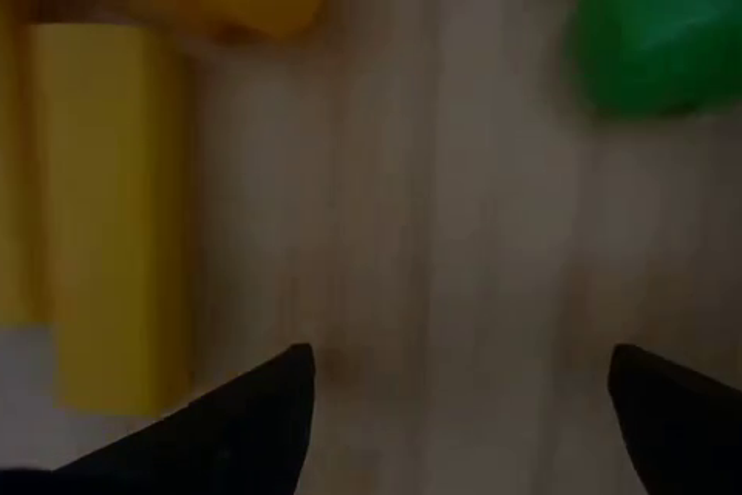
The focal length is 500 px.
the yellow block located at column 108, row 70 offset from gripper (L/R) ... left 2.7 in
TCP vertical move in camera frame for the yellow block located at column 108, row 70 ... up
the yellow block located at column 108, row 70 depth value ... 3.5 in
